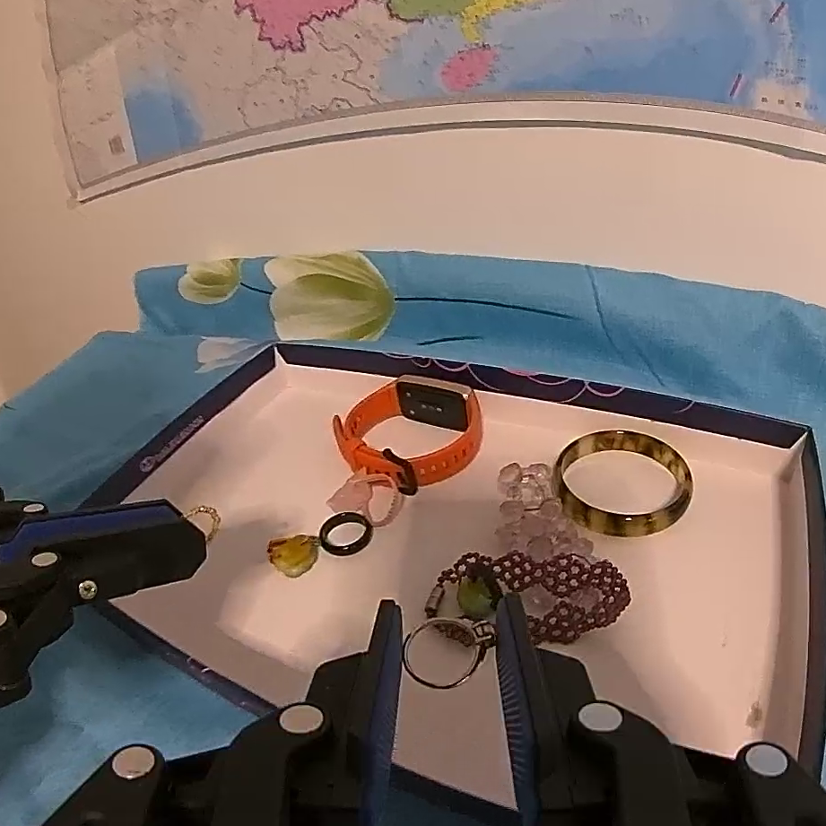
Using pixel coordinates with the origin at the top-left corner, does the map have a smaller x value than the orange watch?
yes
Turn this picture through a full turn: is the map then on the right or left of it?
left
